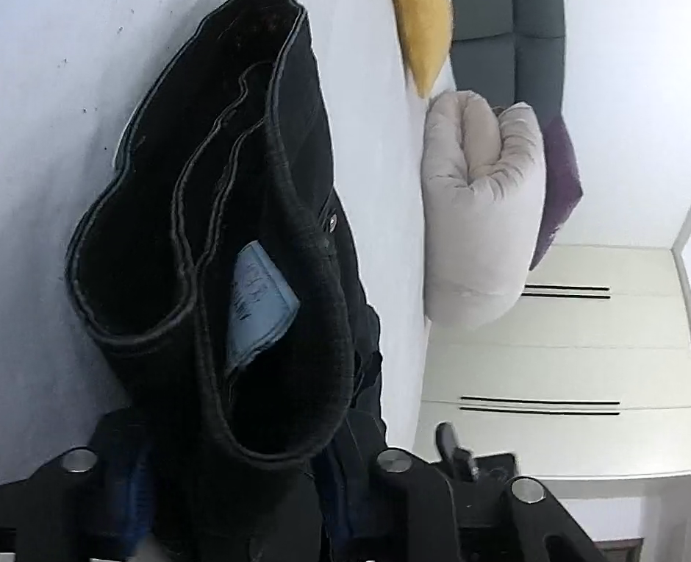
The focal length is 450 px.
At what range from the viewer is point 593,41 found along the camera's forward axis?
1784mm

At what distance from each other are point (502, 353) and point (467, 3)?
198.4 centimetres

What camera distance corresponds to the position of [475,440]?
8.335ft

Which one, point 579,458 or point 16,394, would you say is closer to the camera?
point 16,394

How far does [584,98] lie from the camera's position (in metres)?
2.064

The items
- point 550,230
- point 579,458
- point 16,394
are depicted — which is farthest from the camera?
point 579,458

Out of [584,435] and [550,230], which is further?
[584,435]

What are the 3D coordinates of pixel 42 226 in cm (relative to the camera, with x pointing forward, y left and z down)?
(11.1, 8.7, -1.6)

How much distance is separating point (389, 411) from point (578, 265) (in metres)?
2.525

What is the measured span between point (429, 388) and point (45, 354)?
2759mm

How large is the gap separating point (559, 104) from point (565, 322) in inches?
54.23

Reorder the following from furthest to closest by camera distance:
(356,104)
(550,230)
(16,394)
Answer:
1. (550,230)
2. (356,104)
3. (16,394)

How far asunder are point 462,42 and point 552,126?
0.649 metres

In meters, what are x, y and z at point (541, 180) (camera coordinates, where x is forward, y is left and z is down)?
(1.359, -0.648, -0.308)

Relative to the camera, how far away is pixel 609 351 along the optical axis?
261.2cm

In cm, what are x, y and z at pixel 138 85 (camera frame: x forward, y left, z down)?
(14.9, 7.6, -7.5)

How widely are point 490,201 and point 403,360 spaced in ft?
1.687

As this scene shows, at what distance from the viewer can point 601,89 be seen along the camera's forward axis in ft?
6.540

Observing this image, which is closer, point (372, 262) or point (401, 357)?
point (372, 262)

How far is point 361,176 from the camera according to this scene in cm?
54.9

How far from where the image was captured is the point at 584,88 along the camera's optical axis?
2020mm

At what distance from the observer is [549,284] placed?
2.887m

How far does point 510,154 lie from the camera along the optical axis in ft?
4.546
